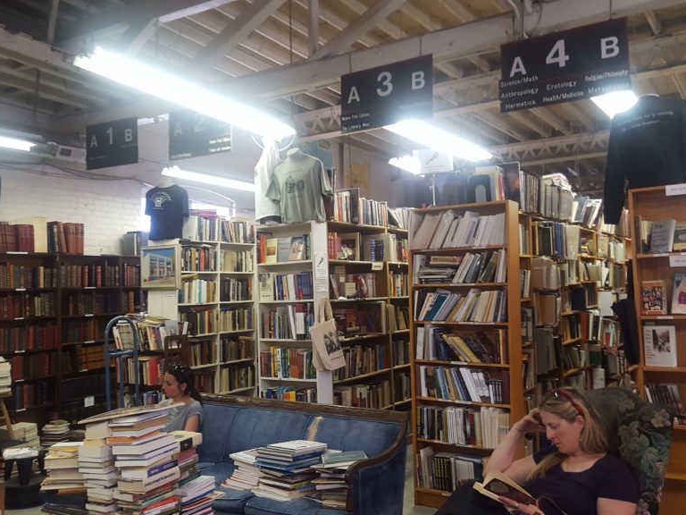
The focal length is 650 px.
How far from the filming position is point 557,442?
3155 millimetres

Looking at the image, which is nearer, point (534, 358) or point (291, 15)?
point (534, 358)

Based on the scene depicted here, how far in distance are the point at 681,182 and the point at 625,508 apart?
2569mm

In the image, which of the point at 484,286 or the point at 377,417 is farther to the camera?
the point at 484,286

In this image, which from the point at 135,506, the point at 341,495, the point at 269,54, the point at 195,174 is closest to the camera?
the point at 135,506

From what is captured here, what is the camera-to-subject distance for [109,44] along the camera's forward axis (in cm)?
579

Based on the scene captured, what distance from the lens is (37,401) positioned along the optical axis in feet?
26.8

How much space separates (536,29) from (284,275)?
3428 millimetres

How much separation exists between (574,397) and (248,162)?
976 cm

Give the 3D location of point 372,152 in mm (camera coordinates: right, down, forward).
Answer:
(602, -2209, 13744)

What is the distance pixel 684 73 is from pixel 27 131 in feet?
31.2

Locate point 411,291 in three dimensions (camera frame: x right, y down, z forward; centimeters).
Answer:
(58, 29, 559)

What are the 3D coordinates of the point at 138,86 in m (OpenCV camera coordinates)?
(-1.74, -1.45, 5.41)

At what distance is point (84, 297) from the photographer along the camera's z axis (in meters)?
8.81

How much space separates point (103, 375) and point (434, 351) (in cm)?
549

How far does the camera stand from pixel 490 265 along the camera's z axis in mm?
5283

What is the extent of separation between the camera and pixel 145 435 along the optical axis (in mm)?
2972

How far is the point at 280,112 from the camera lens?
9889 mm

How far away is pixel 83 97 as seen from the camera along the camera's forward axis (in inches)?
342

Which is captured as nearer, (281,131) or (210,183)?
(281,131)

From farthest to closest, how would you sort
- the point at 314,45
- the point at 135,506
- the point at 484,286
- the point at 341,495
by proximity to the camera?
the point at 314,45
the point at 484,286
the point at 341,495
the point at 135,506

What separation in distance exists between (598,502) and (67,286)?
7.38 m

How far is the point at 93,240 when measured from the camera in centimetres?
955
